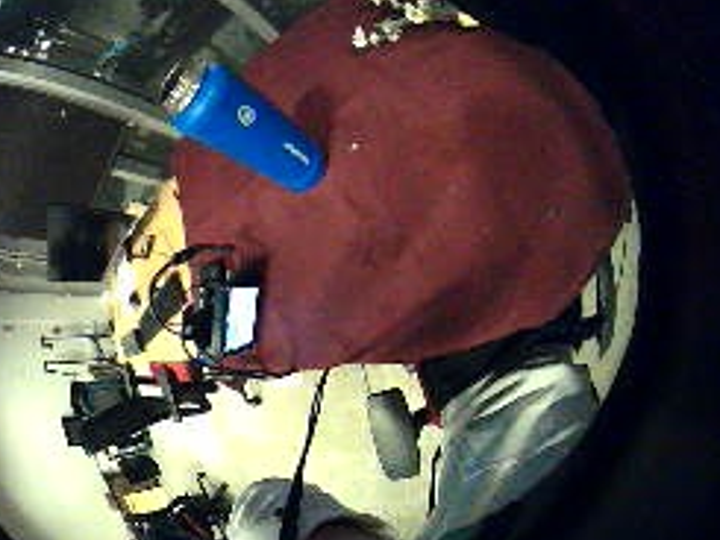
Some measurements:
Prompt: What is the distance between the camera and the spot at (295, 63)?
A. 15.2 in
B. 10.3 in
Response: A

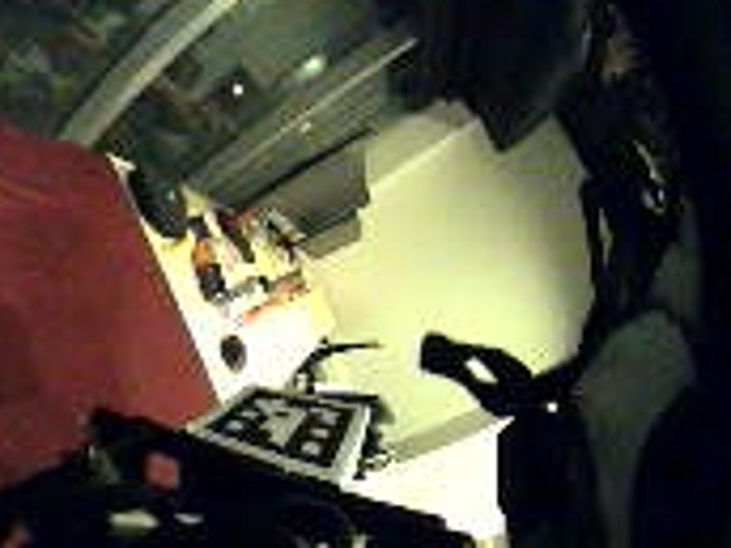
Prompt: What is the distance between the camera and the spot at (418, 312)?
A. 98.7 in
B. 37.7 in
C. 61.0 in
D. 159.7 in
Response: A

